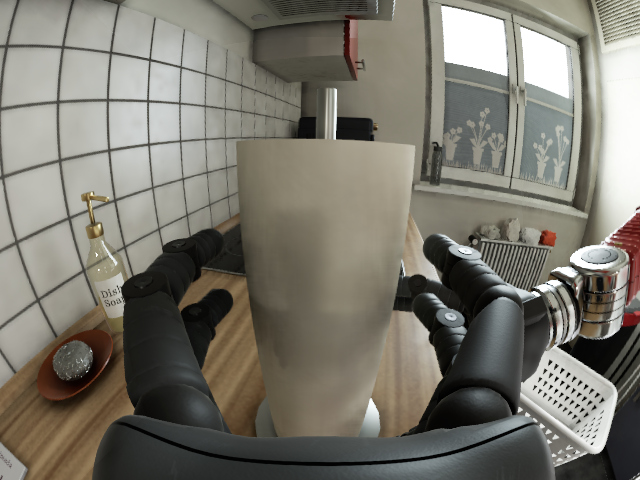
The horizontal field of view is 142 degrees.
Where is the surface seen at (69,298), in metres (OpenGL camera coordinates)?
(-0.406, -0.095, -0.271)

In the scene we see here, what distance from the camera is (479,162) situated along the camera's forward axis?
142.4 centimetres

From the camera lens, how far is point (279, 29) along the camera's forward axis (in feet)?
2.307

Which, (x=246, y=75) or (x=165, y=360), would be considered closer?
(x=165, y=360)

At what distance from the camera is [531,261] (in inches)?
51.19

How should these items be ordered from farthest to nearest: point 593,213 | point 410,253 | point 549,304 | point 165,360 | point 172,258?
1. point 593,213
2. point 410,253
3. point 549,304
4. point 172,258
5. point 165,360

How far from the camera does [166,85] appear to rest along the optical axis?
0.426 meters

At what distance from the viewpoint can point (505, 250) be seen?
1340mm

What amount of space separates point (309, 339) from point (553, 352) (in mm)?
1189

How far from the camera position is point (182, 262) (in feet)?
0.303

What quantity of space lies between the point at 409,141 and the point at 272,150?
1484mm

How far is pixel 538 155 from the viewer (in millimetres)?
1284

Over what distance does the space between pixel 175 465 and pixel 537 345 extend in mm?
222

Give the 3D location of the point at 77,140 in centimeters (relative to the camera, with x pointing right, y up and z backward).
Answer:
(-38.4, 15.8, -25.9)

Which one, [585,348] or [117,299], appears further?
[585,348]

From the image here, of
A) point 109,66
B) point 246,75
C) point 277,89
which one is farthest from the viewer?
point 277,89

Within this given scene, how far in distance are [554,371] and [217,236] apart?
1275 mm

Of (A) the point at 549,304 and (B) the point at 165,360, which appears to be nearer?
(B) the point at 165,360

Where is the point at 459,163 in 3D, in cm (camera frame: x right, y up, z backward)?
(90.5, 49.6, -146.1)

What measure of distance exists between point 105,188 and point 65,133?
12.8cm

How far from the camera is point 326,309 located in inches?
4.33

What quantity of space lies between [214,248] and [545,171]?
6.894ft

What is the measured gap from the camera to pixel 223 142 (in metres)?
0.702
